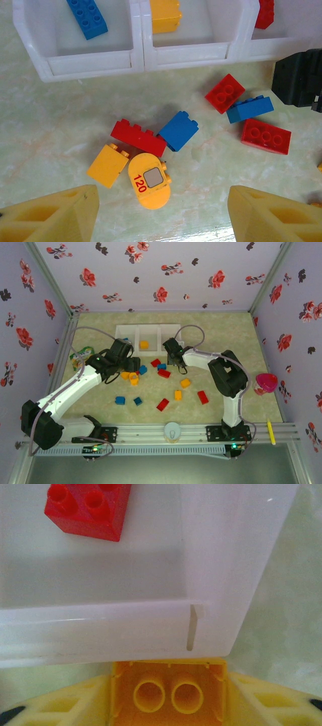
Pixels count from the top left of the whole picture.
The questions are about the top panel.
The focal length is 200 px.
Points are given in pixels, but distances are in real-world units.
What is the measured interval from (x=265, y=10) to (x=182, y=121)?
8.27 inches

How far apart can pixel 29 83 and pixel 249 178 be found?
1.044 feet

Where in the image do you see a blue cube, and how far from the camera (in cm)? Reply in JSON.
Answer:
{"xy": [178, 131], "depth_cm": 23.4}

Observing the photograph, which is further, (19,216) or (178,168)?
(178,168)

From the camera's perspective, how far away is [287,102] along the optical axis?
23.4 centimetres

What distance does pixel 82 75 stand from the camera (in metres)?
0.232

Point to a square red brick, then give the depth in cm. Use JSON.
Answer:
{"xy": [225, 93], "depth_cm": 26.1}

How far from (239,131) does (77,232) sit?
0.814 ft

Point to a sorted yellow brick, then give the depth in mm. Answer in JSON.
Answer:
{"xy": [165, 15], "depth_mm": 251}

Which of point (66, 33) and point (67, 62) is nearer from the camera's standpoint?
point (67, 62)

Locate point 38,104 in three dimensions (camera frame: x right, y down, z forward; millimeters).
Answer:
(-157, -21, 251)

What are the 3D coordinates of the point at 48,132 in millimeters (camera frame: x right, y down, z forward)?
(-142, 15, 248)

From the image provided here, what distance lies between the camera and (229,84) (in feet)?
0.860

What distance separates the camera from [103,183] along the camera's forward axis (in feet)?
0.711

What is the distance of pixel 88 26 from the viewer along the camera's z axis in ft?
0.818

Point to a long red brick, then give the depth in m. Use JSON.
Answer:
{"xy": [138, 137], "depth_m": 0.228}

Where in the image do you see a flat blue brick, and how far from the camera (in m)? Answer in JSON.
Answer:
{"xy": [249, 108], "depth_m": 0.249}

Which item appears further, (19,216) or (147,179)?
(147,179)

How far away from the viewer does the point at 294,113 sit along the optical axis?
290 millimetres

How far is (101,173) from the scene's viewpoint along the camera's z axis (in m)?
0.218

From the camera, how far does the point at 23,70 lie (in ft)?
0.839

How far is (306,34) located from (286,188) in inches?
8.54

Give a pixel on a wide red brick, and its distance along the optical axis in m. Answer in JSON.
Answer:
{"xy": [265, 136], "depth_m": 0.258}
